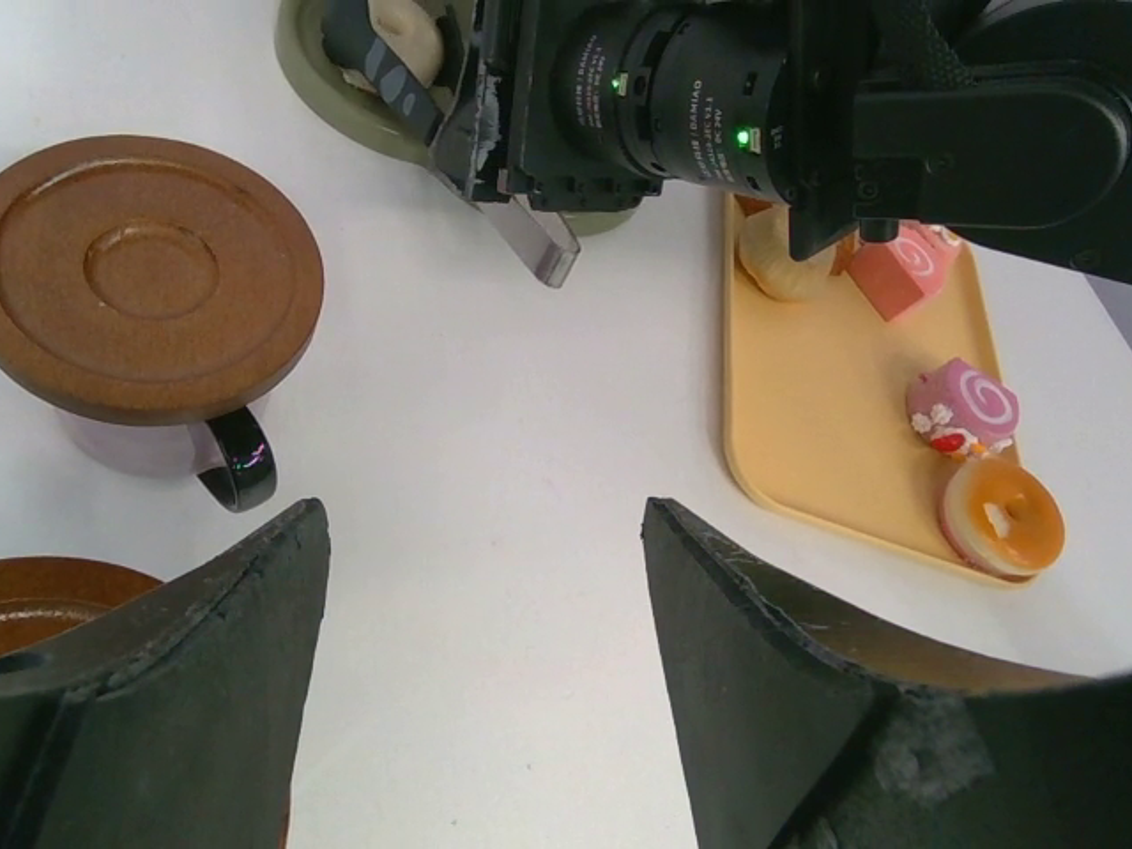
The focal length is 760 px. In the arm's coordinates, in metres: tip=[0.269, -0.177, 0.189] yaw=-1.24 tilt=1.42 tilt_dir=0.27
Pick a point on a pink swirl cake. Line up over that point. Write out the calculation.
Pink swirl cake: pixel (961, 405)
Spot straight below the gripper: (326, 693)
Error right in the image ≈ 0.357 m
Error up in the image ≈ 0.180 m
Image right, in the arm's axes = (cos(yaw), sin(yaw)) = (cos(-1.24), sin(-1.24)) = (0.325, -0.946)
Image up, in the arm's axes = (-sin(yaw), cos(yaw)) = (0.946, 0.325)
Move = error right × image right + error up × image up = 0.357 × (0.325, -0.946) + 0.180 × (0.946, 0.325) = (0.286, -0.279) m
New position = tip + move = (0.269, -0.177) + (0.286, -0.279) = (0.555, -0.456) m
Length of the move = √(0.286² + (-0.279)²) = 0.400 m
Lined up before moving (within 0.02 m)? 0.400 ≥ 0.02, so no
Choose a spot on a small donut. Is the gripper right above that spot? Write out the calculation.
Small donut: pixel (998, 508)
Spot straight below the gripper: (326, 693)
Error right in the image ≈ 0.364 m
Error up in the image ≈ 0.115 m
Image right, in the arm's axes = (cos(yaw), sin(yaw)) = (cos(-1.24), sin(-1.24)) = (0.325, -0.946)
Image up, in the arm's axes = (-sin(yaw), cos(yaw)) = (0.946, 0.325)
Move = error right × image right + error up × image up = 0.364 × (0.325, -0.946) + 0.115 × (0.946, 0.325) = (0.227, -0.307) m
New position = tip + move = (0.269, -0.177) + (0.227, -0.307) = (0.496, -0.484) m
Length of the move = √(0.227² + (-0.307)²) = 0.382 m
Lined up (within 0.02 m)? 0.382 ≥ 0.02, so no
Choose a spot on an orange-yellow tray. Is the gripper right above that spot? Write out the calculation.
Orange-yellow tray: pixel (830, 460)
Spot straight below the gripper: (326, 693)
Error right in the image ≈ 0.279 m
Error up in the image ≈ 0.146 m
Image right, in the arm's axes = (cos(yaw), sin(yaw)) = (cos(-1.24), sin(-1.24)) = (0.325, -0.946)
Image up, in the arm's axes = (-sin(yaw), cos(yaw)) = (0.946, 0.325)
Move = error right × image right + error up × image up = 0.279 × (0.325, -0.946) + 0.146 × (0.946, 0.325) = (0.229, -0.216) m
New position = tip + move = (0.269, -0.177) + (0.229, -0.216) = (0.498, -0.393) m
Length of the move = √(0.229² + (-0.216)²) = 0.315 m
Lined up (within 0.02 m)? 0.315 ≥ 0.02, so no
